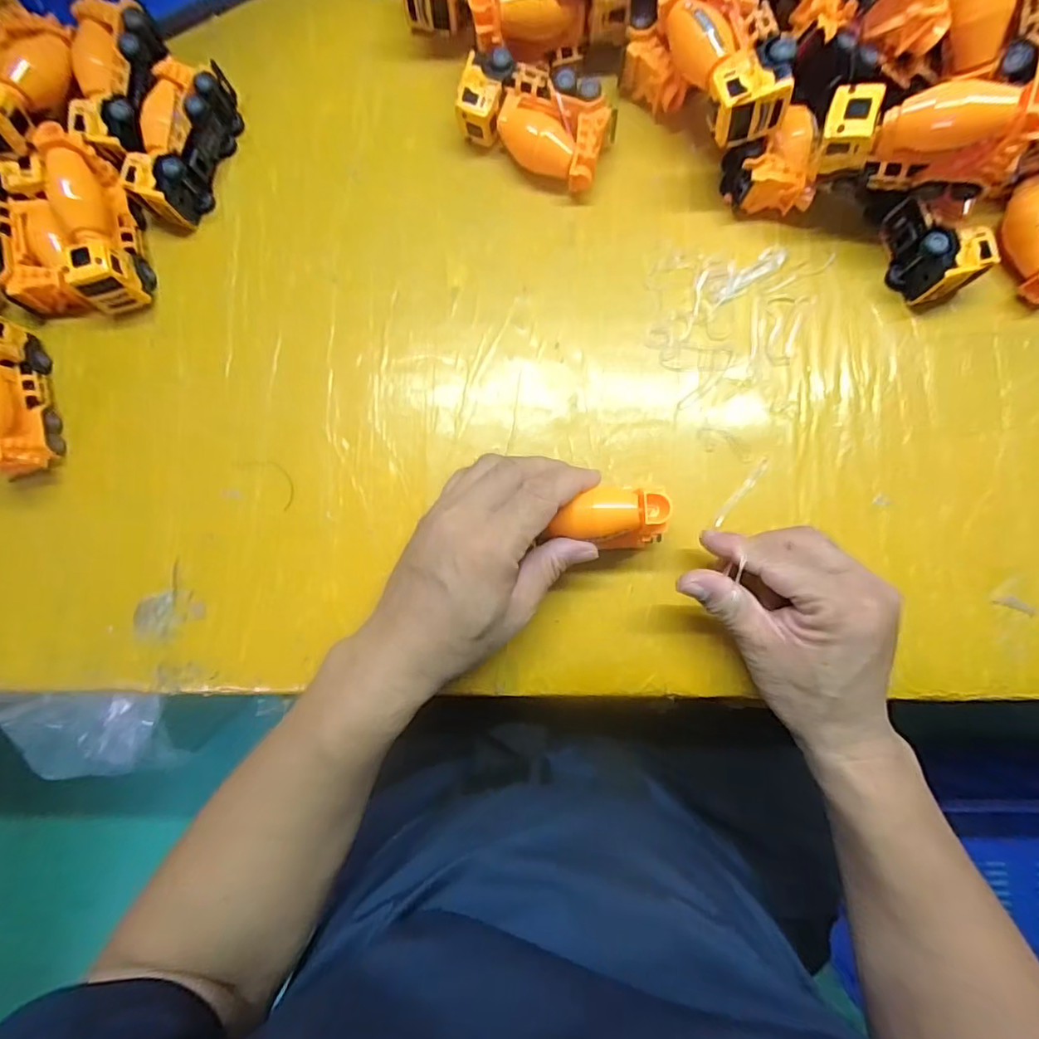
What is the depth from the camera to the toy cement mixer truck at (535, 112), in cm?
37.6
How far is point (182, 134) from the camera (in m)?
0.372
